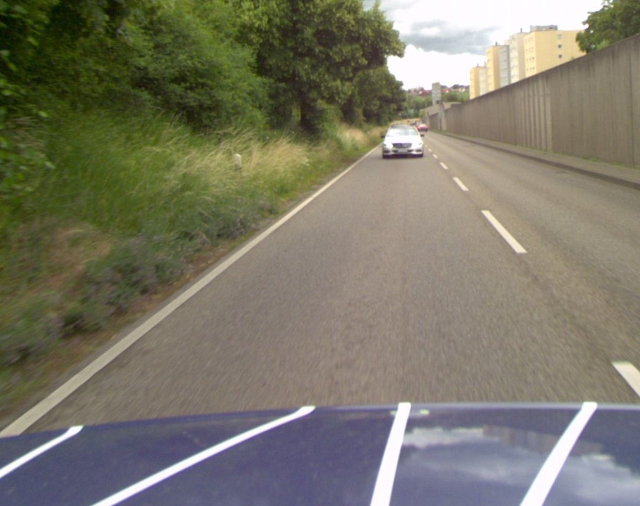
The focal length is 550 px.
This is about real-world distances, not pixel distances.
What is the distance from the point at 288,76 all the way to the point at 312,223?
13.4m

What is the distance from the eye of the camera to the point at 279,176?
11.5 m

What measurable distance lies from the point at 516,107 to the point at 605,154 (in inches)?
494

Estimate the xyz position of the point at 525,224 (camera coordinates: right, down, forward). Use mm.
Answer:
(3304, -412, 8459)

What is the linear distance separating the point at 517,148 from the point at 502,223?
1905 cm

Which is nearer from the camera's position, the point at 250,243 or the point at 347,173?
the point at 250,243

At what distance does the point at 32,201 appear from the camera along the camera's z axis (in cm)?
670

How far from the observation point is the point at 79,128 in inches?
355

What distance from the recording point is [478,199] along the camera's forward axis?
11.4 m

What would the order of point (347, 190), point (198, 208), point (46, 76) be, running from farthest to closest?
point (347, 190), point (46, 76), point (198, 208)

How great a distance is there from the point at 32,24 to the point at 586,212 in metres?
8.85

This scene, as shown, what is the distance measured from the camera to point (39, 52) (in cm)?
659

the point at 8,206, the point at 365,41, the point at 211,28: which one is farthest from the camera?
the point at 365,41

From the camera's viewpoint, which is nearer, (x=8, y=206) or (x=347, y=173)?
(x=8, y=206)

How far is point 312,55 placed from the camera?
70.6 feet

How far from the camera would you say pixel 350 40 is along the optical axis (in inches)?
838

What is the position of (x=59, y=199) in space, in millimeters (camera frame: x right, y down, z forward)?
(-3161, -731, 7422)

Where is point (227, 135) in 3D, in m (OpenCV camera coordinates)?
(-2.31, -3.04, 14.43)

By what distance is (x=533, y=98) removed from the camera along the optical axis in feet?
74.4

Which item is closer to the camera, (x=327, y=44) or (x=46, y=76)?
(x=46, y=76)

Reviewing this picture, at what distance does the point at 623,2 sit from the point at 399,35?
67659 millimetres

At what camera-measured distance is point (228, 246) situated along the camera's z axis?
8156mm

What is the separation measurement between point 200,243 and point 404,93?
56.8 meters
